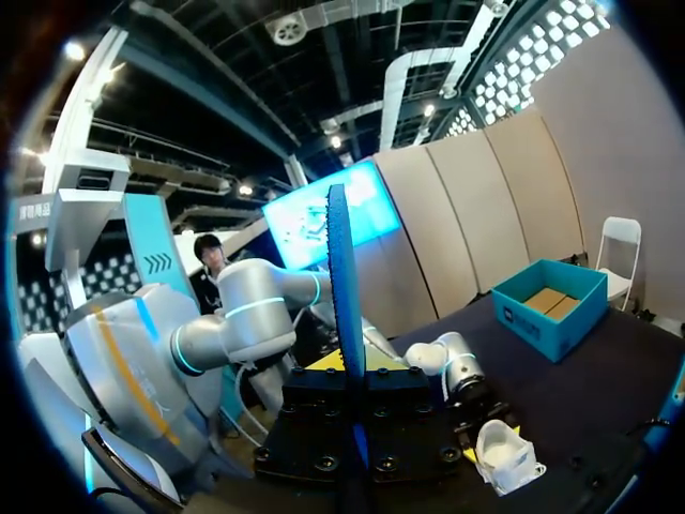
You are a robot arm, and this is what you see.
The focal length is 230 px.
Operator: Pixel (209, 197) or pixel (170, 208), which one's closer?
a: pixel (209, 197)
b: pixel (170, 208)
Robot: b
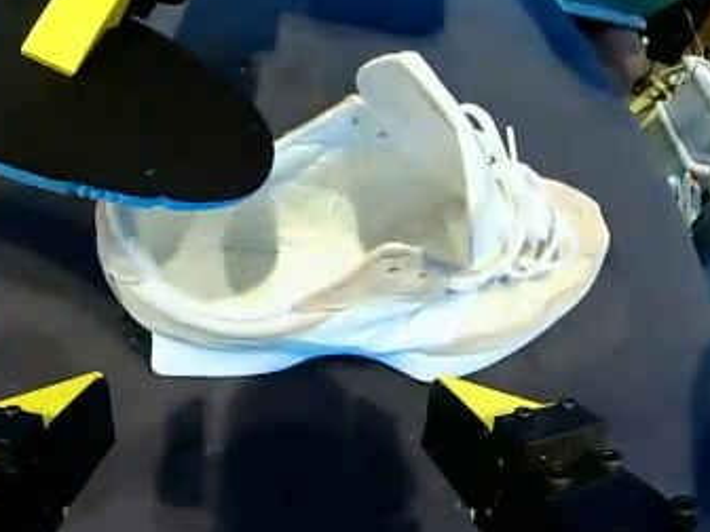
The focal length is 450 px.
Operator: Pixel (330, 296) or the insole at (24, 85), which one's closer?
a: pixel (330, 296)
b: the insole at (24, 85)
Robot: b
